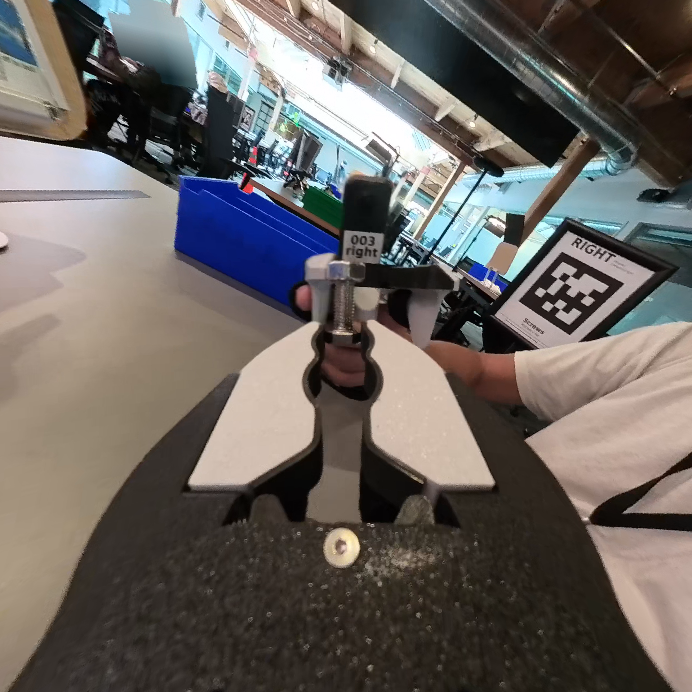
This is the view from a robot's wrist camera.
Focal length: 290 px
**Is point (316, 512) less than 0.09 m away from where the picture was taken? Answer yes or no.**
No.

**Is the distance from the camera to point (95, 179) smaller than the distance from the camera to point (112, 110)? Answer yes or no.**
Yes.

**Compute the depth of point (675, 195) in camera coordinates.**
3.40 m.

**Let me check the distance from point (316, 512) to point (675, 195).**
5.37 m.

